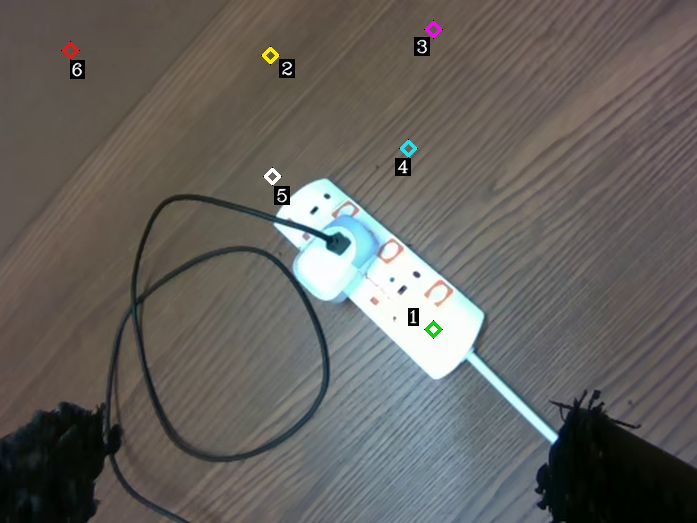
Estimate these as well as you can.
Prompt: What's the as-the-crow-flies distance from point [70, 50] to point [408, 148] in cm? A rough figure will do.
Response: Around 35 cm.

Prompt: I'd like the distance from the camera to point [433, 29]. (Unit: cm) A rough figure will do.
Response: Around 46 cm.

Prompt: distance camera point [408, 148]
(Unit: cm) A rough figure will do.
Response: Around 44 cm.

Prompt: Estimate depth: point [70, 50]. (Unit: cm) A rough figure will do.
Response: Around 46 cm.

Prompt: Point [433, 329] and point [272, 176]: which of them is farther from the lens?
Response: Point [272, 176].

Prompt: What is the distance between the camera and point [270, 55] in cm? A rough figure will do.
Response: Around 51 cm.

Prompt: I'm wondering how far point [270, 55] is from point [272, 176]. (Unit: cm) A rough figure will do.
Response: Around 14 cm.

